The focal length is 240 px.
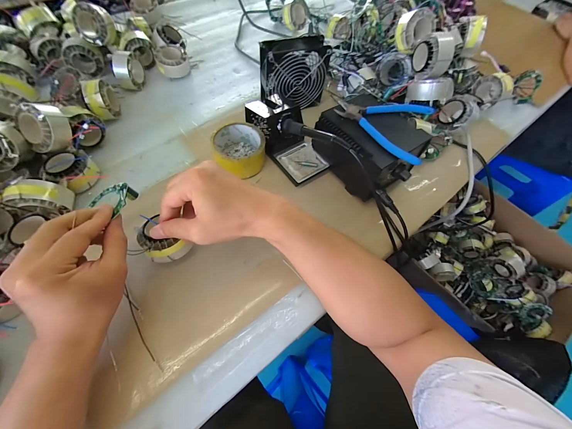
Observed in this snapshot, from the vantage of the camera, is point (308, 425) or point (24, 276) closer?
point (24, 276)

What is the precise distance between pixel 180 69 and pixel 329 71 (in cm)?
32.0

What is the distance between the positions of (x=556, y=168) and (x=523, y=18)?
498 mm

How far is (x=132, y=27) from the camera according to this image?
1.709 feet

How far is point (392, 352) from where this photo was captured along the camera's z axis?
283 millimetres

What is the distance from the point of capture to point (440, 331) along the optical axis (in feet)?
0.922

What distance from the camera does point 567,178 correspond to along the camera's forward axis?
823mm

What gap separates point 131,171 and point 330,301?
377 mm

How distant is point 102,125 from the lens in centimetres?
41.5

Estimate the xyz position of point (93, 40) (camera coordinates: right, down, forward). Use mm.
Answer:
(-384, -347, 479)

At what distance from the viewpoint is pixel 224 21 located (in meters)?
0.669

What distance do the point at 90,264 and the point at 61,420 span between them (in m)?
0.133

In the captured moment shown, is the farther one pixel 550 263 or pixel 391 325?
pixel 550 263

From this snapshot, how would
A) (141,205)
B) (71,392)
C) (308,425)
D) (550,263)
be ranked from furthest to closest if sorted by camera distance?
1. (550,263)
2. (308,425)
3. (141,205)
4. (71,392)

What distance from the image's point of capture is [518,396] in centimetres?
19.4

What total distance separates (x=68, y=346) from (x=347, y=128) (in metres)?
0.400

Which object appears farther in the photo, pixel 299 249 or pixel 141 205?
pixel 141 205

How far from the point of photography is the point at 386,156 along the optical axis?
335 millimetres

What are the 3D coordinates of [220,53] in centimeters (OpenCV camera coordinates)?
(-16.2, -39.9, 59.4)

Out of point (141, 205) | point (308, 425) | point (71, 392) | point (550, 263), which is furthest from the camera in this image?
point (550, 263)

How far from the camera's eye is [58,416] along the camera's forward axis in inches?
8.08

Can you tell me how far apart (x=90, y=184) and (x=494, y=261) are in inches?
39.49

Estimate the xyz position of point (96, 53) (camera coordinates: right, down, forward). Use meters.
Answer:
(-0.391, -0.333, 0.494)
